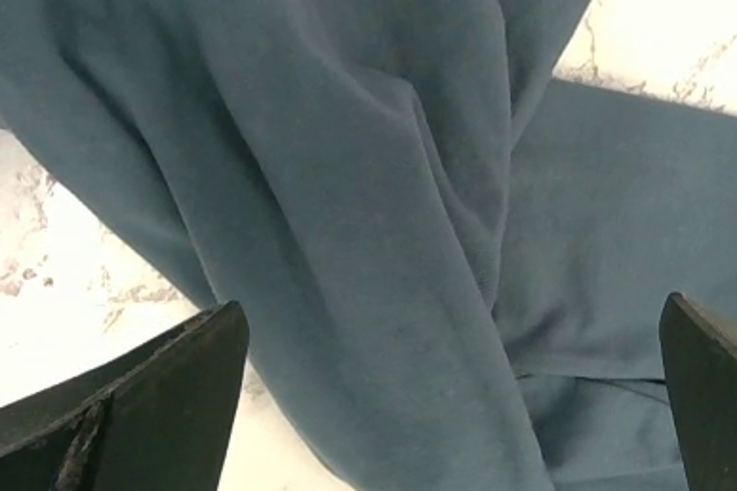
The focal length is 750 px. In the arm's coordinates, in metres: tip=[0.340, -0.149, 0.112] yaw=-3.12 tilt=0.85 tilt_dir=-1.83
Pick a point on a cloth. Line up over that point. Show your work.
Cloth: pixel (280, 63)
Going straight down, the gripper lands at: (390, 281)
Error right in the picture: about -0.028 m
Error up in the picture: about 0.057 m
Picture right, in the arm's axes = (cos(yaw), sin(yaw)) = (cos(-3.12), sin(-3.12)) = (-1.000, -0.022)
Picture up, in the arm's axes = (-sin(yaw), cos(yaw)) = (0.022, -1.000)
Move = error right * picture right + error up * picture up = -0.028 * (-1.000, -0.022) + 0.057 * (0.022, -1.000) = (0.029, -0.056) m
Goal = tip + move = (0.340, -0.149) + (0.029, -0.056) = (0.369, -0.205) m
Length of the move = sqrt(0.029^2 + (-0.056)^2) = 0.063 m
Lined up to begin with (within 0.02 m)? 0.063 >= 0.02, so no
